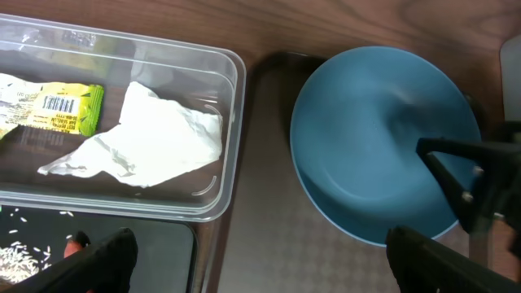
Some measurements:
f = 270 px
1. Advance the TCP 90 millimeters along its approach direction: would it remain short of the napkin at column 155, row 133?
Yes
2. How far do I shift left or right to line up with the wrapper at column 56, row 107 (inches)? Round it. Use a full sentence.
The lateral shift required before the jaws line up with the wrapper at column 56, row 107 is 8 inches to the left.
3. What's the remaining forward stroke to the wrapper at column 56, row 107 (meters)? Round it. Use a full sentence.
In the gripper's forward direction, the gap from the tips to the wrapper at column 56, row 107 measures 0.17 meters.
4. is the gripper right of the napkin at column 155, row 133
Yes
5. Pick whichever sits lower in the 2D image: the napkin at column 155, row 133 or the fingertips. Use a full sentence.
In the 2D image, the fingertips appear lower than the napkin at column 155, row 133.
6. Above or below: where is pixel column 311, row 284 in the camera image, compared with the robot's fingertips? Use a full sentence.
Pixel column 311, row 284 appears below the robot's fingertips in the camera image.
